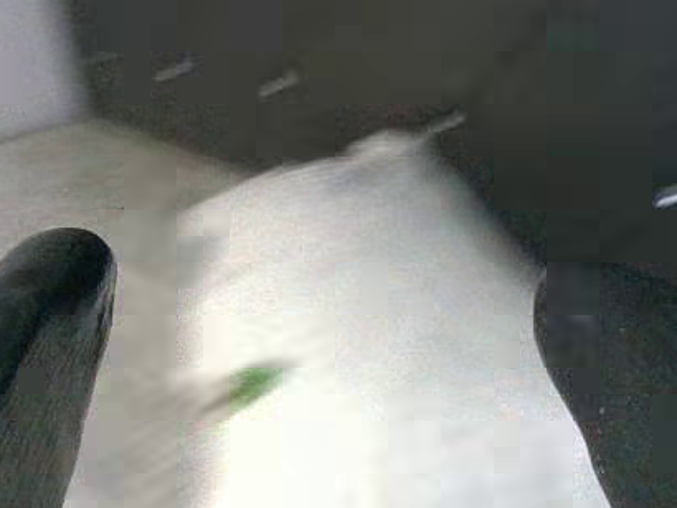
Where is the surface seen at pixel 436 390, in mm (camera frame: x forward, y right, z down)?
(428, 61, 85)

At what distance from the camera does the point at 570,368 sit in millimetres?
97

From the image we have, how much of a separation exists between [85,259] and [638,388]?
7.1 centimetres

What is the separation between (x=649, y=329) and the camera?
0.260ft

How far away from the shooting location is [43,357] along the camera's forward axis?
7.2 centimetres

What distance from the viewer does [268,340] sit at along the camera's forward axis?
0.488 meters

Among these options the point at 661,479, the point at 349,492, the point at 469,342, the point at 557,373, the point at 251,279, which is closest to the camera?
the point at 661,479

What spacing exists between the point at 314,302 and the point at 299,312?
0.014 metres

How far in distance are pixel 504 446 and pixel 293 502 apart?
12.6 cm

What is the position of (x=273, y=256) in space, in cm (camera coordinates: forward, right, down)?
(57.4, -5.6, 0.2)

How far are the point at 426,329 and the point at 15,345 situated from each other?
418mm

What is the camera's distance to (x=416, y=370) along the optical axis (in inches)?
17.34

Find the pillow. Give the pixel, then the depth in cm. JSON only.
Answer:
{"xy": [367, 383], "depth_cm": 43.6}

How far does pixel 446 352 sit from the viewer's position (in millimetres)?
453

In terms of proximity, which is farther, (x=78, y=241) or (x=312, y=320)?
(x=312, y=320)

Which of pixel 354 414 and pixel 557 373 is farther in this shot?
pixel 354 414

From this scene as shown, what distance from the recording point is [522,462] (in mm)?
392

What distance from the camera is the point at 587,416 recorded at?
0.093 meters
